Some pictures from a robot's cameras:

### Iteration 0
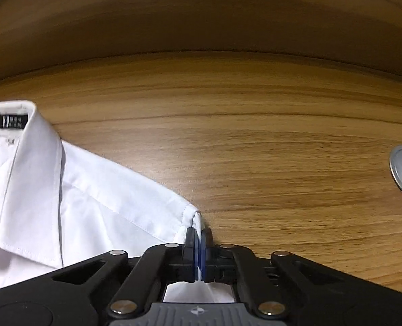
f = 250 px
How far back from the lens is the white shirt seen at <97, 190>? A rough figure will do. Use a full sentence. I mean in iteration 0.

The range from the camera to the white shirt seen at <97, 190> is 8 in.

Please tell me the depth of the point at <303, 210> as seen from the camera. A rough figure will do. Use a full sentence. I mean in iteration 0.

By my estimate, the point at <303, 210> is 8 in from the camera.


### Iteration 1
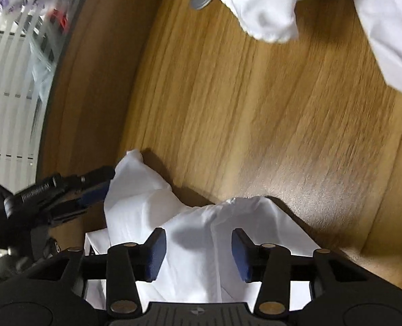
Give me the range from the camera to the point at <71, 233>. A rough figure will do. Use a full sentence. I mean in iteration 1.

From where the picture was taken, the point at <71, 233> is about 18 in away.

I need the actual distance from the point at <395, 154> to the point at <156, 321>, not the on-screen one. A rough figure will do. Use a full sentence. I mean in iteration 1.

The real-world distance between the point at <395, 154> and the point at <156, 321> is approximately 6 in.

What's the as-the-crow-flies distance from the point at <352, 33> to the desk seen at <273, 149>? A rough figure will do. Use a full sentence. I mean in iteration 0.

Measured in 3D, the distance from the point at <352, 33> to the desk seen at <273, 149> is 8 in.

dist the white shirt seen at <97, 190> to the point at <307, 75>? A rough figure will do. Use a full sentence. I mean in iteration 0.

The point at <307, 75> lies at a distance from the white shirt seen at <97, 190> of about 11 in.

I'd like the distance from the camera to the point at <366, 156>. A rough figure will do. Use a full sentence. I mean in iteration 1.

The point at <366, 156> appears at a camera distance of 5 in.

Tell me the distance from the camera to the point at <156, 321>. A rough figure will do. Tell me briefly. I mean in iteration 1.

The depth at the point at <156, 321> is 2 in.

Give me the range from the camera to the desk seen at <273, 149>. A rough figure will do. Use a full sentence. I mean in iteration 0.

The image puts the desk seen at <273, 149> at a depth of 9 in.

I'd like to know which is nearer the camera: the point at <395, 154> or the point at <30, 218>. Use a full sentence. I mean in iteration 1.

Out of the point at <395, 154> and the point at <30, 218>, closest to the camera is the point at <395, 154>.

